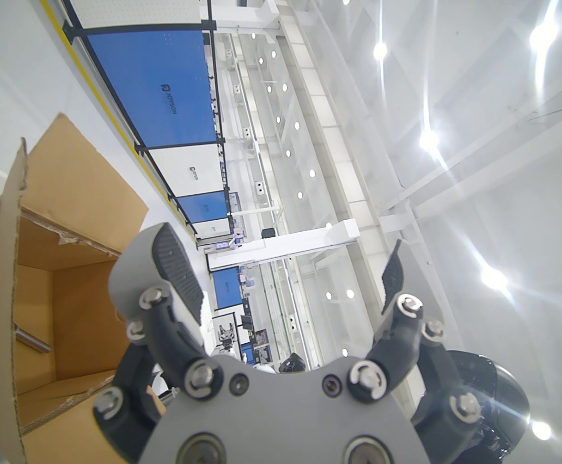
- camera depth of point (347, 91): 539 centimeters
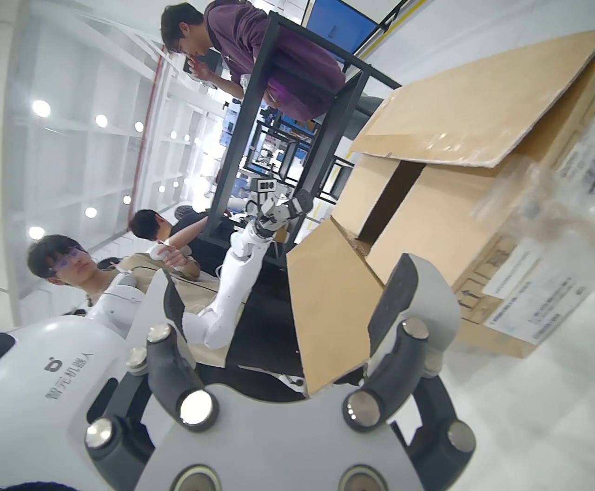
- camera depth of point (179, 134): 499 centimeters
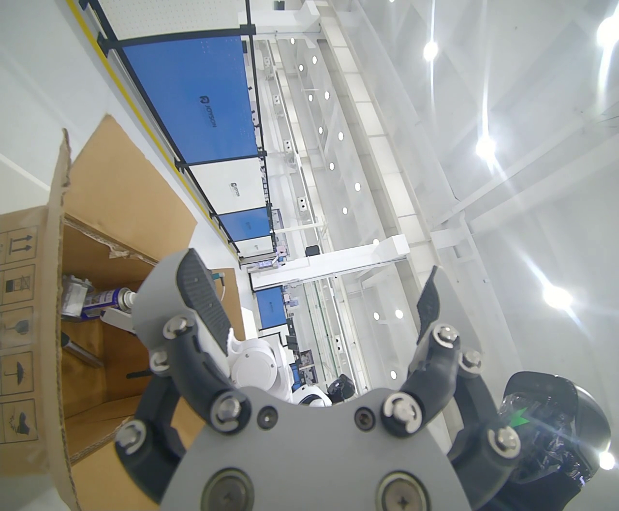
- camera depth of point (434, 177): 482 centimeters
